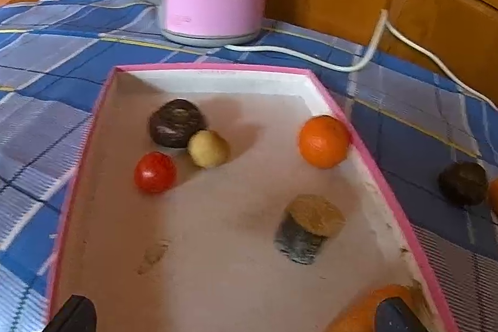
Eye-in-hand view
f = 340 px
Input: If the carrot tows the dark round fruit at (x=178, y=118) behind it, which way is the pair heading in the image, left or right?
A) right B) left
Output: A)
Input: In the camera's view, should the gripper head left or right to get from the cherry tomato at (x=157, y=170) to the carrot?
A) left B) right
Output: B)
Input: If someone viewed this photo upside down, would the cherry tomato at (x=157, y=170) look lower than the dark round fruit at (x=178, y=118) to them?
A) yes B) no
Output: B)
